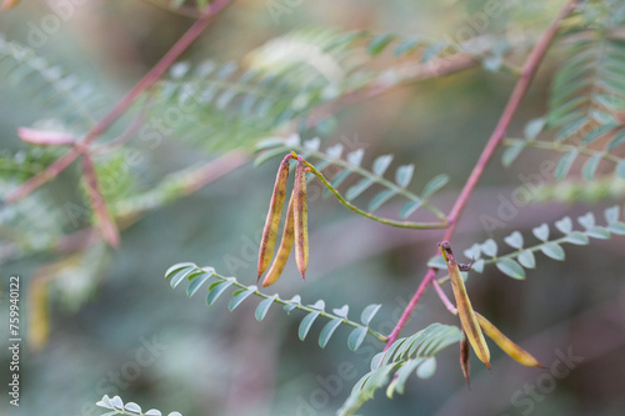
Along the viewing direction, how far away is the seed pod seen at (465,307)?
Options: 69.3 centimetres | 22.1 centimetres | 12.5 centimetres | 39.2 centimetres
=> 22.1 centimetres
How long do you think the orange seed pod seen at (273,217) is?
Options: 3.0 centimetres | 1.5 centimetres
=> 3.0 centimetres
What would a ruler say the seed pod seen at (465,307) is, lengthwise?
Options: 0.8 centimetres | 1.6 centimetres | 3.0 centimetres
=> 3.0 centimetres
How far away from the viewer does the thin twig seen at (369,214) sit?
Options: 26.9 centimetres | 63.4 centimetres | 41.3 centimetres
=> 26.9 centimetres
